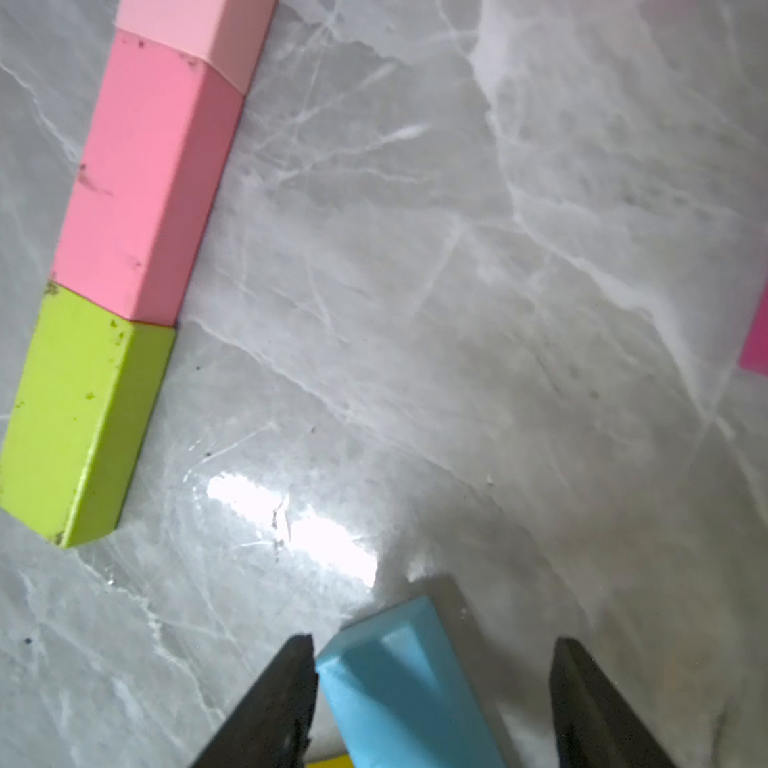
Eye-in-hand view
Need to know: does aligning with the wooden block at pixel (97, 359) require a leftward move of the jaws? yes
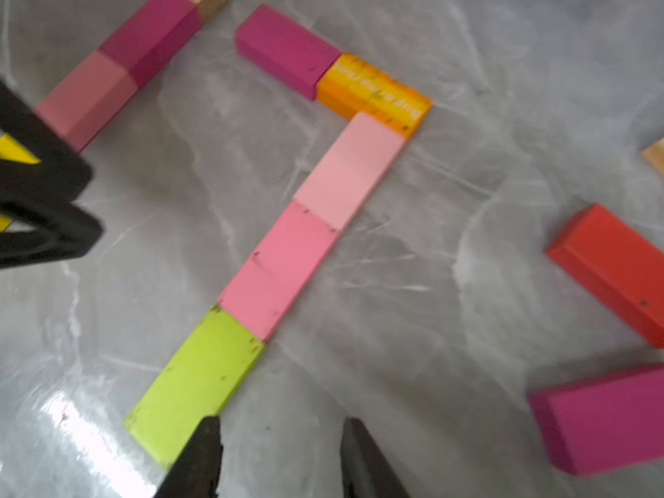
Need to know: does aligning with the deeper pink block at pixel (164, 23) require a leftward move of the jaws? yes
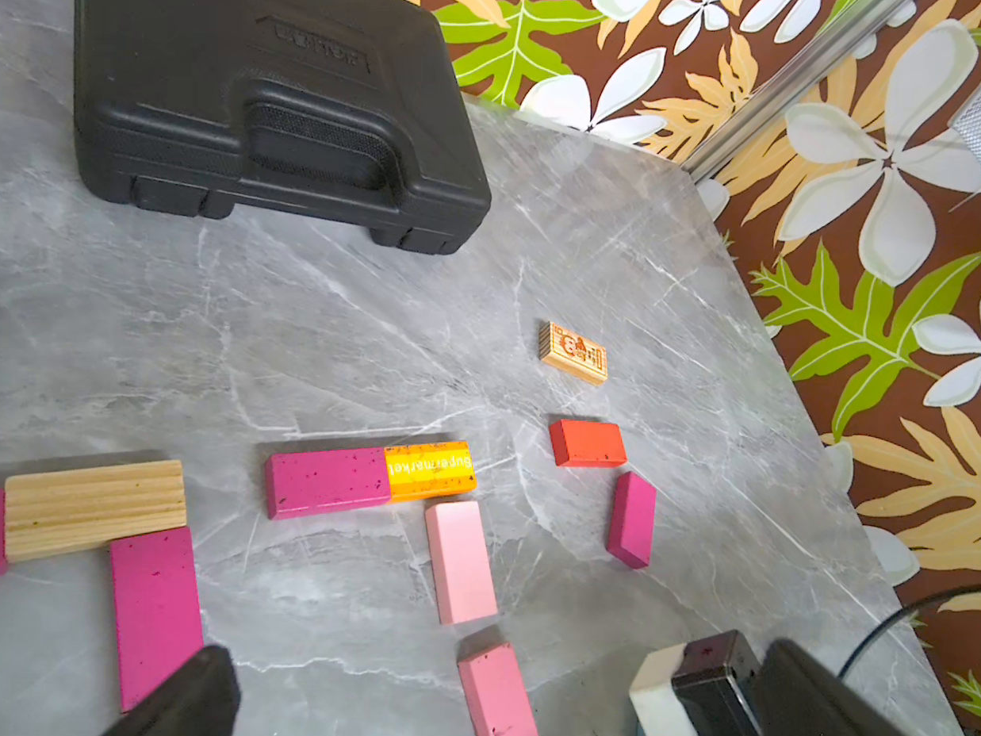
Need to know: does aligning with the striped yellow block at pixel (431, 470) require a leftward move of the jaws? yes
